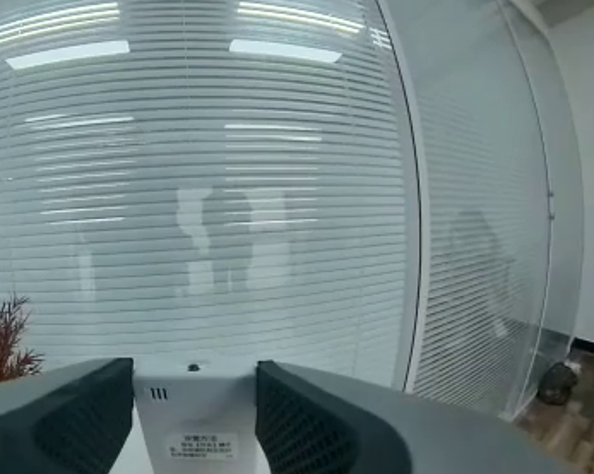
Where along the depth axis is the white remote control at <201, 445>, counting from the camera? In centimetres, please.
8.6 cm
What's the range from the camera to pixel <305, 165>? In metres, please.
0.523 m
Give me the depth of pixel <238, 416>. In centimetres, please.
8.9 cm
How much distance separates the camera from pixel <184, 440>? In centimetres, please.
8.4 cm
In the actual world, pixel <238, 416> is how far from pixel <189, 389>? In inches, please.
0.9 in
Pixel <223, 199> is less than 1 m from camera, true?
yes
